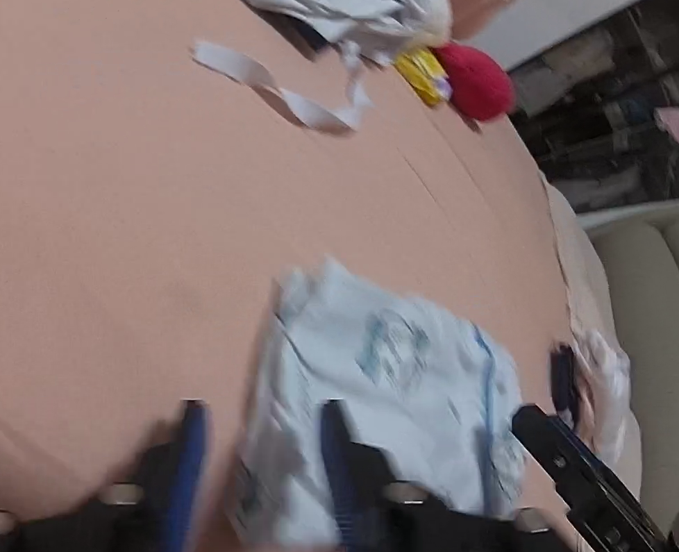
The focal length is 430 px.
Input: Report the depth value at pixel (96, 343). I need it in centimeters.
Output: 11.4 cm.
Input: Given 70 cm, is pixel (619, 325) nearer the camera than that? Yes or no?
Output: No.
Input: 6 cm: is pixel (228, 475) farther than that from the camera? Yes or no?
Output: Yes.
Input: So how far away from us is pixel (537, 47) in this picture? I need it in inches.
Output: 66.0 in.
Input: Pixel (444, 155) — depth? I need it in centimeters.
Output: 47.8 cm.
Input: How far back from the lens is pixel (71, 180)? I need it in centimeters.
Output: 12.4 cm.
